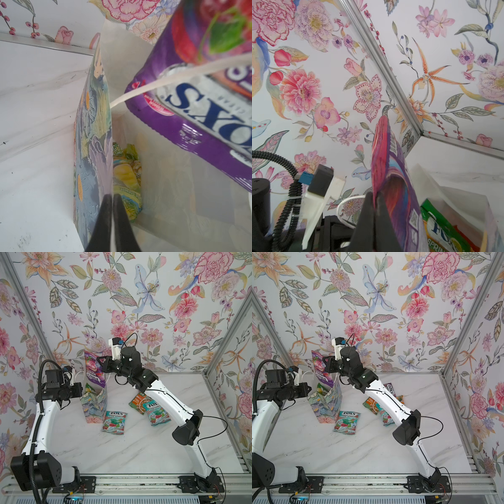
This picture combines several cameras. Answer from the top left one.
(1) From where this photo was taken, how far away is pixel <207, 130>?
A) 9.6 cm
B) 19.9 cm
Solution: A
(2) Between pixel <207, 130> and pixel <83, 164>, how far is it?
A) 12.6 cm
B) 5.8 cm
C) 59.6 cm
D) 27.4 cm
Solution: A
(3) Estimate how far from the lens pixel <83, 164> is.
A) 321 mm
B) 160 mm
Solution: B
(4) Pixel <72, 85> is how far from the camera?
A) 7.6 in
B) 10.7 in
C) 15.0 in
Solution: C
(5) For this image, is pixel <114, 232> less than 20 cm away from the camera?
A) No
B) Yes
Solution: B
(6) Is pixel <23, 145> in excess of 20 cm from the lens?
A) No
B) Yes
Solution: B
